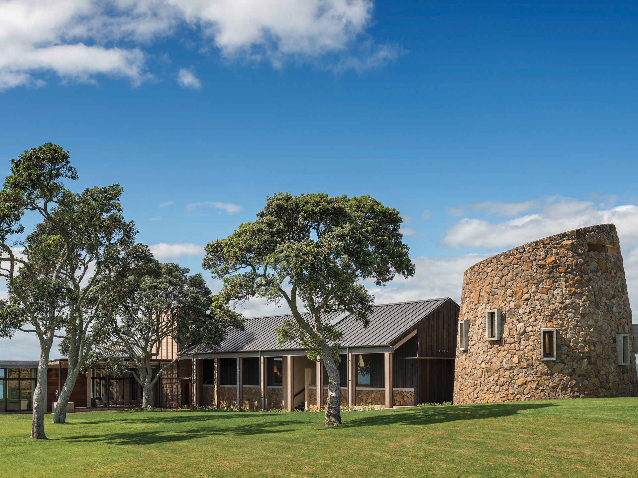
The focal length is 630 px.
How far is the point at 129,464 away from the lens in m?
14.6

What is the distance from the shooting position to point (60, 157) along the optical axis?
20524mm

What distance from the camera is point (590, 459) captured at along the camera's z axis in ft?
42.3

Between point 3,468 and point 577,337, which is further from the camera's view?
point 577,337

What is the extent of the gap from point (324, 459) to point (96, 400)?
31604mm

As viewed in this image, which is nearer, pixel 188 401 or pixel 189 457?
pixel 189 457

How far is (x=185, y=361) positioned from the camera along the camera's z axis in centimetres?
4255

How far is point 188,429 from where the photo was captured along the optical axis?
21.9 meters

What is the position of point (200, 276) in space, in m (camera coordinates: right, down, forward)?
(-7.02, 2.23, 37.10)

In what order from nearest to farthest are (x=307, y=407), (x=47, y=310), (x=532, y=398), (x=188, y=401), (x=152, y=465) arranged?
1. (x=152, y=465)
2. (x=47, y=310)
3. (x=532, y=398)
4. (x=307, y=407)
5. (x=188, y=401)

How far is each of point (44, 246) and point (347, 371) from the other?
52.1ft

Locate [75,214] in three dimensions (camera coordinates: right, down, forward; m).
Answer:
(-8.09, -0.81, 20.78)

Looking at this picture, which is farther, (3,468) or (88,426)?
(88,426)

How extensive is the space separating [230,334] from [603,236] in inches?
971

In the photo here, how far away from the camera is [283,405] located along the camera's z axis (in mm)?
34646

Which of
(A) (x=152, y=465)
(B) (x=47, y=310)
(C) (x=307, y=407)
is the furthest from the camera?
(C) (x=307, y=407)

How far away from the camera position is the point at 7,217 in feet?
64.3

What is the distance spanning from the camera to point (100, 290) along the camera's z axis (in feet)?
87.2

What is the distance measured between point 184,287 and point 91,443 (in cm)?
1730

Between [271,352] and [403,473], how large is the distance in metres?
23.2

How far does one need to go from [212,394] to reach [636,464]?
31.2 metres

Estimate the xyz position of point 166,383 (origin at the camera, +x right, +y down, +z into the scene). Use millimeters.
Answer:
(-10427, 9881, 42821)

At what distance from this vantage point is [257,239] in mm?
20249
